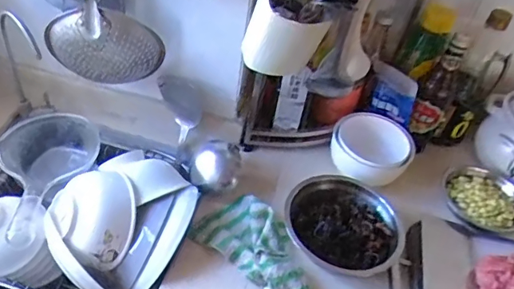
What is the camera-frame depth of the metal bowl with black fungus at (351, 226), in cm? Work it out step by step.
Opposite edges: (286, 227), (402, 227)
Real span parallel to the image plane ≈ 17.6 cm
Span in the image = 402 - 286 = 116 px
Focal length ≈ 460 px
Distance = focal length × real span / span in the image = 460 × 17.6 / 116 = 69.8 cm
